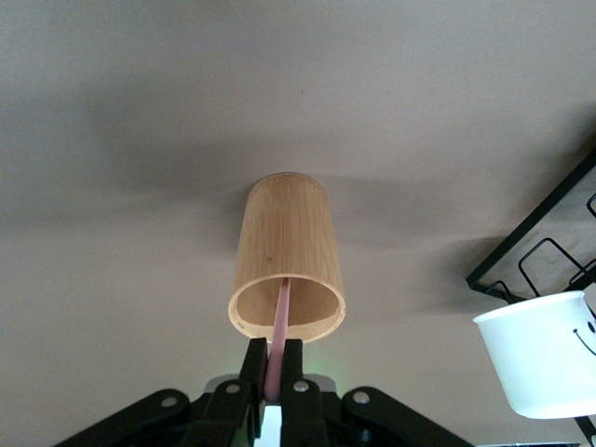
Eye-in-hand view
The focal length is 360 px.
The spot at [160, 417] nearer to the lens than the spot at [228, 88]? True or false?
true
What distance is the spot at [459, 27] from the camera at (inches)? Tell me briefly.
The depth is 10.0 inches.
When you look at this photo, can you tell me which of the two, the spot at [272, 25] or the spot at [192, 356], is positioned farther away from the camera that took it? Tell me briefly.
The spot at [192, 356] is farther.
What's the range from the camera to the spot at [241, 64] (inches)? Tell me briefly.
The camera is 10.6 inches from the spot at [241, 64].
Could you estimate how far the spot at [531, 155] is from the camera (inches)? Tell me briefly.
Depth: 12.6 inches.
